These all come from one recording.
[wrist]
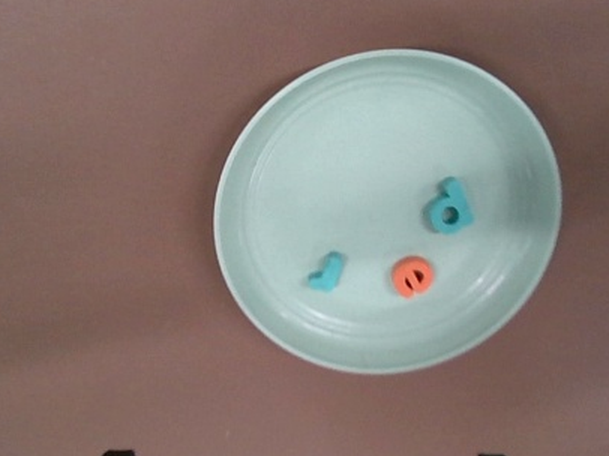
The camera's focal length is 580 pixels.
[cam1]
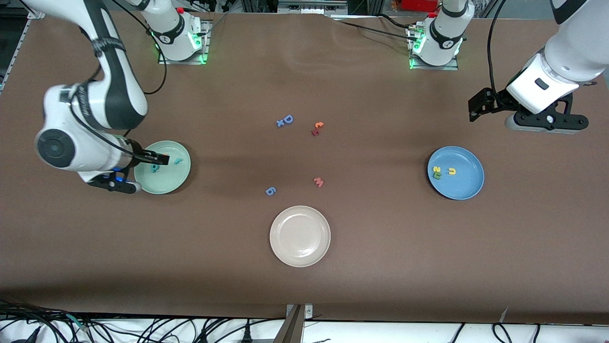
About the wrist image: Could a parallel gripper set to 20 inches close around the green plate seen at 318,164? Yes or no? yes
